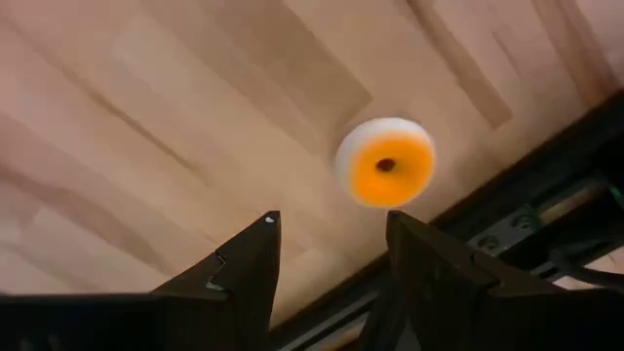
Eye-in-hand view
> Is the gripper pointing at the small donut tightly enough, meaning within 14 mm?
nope
